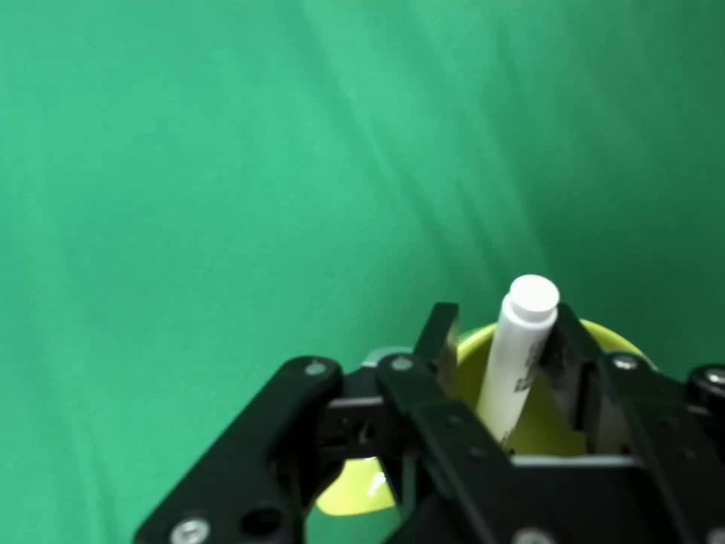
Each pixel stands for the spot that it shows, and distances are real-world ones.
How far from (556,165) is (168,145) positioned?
0.19m

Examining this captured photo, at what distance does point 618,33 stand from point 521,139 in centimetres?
7.6

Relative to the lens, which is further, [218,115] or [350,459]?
[218,115]

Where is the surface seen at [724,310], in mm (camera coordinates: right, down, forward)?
(174, 19, 255)

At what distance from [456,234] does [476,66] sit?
0.09 meters

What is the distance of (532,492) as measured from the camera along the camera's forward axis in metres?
0.08

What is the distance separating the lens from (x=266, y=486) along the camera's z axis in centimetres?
8.9

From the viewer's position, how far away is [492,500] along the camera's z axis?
0.07 m

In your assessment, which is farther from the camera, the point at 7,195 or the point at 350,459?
the point at 7,195

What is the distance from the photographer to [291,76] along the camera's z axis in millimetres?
279

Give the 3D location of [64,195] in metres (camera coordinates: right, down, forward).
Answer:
(-0.142, -0.037, 0.277)

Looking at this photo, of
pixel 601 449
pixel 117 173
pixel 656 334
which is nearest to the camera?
pixel 601 449

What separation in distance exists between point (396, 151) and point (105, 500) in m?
0.21

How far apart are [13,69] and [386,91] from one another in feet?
0.60

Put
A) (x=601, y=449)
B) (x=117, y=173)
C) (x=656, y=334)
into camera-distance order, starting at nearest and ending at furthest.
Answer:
1. (x=601, y=449)
2. (x=656, y=334)
3. (x=117, y=173)

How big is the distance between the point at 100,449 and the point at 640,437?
0.800ft

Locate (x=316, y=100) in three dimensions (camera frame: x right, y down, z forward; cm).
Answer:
(-2.2, -8.5, 27.7)

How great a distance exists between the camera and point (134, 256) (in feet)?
0.89

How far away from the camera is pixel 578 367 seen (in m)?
0.13

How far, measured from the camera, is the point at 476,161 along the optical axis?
0.884ft

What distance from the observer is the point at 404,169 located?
0.887 ft

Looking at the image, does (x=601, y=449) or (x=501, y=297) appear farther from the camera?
(x=501, y=297)

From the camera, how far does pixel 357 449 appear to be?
119 mm
